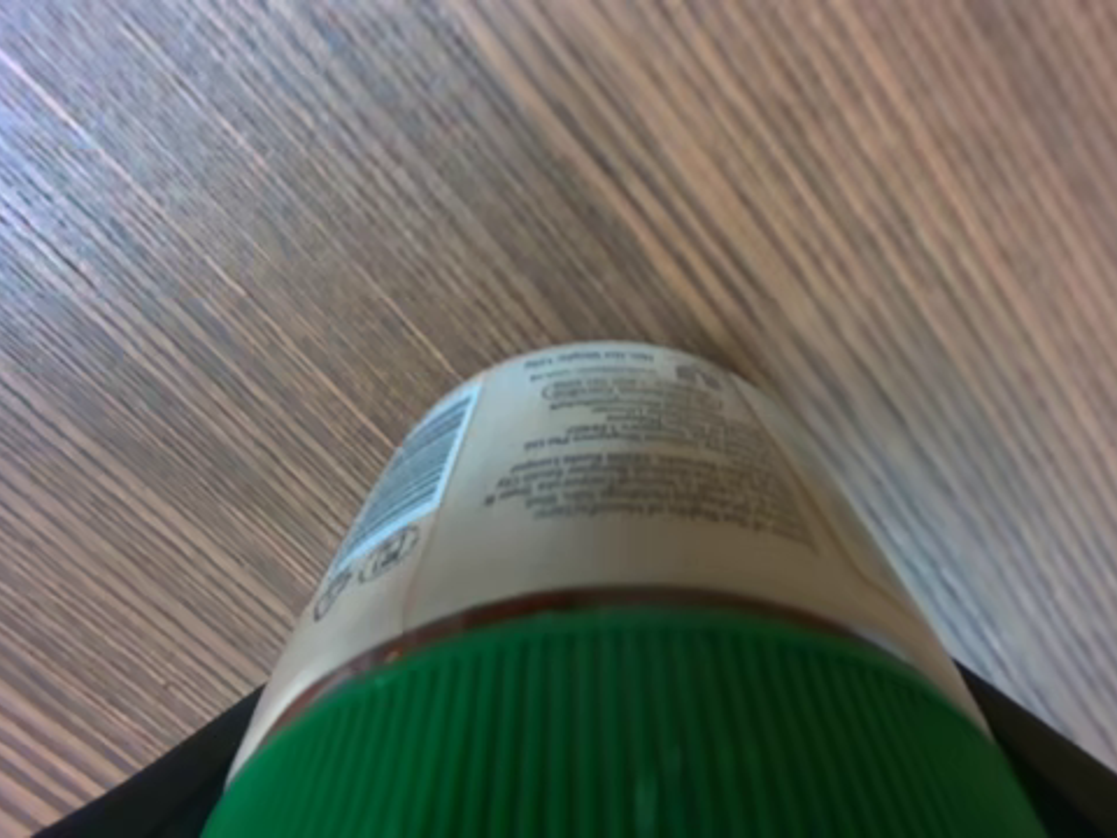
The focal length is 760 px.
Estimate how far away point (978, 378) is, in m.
0.120
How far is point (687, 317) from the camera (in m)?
0.114
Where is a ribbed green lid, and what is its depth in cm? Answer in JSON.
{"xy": [613, 720], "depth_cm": 5.4}
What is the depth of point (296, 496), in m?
0.119
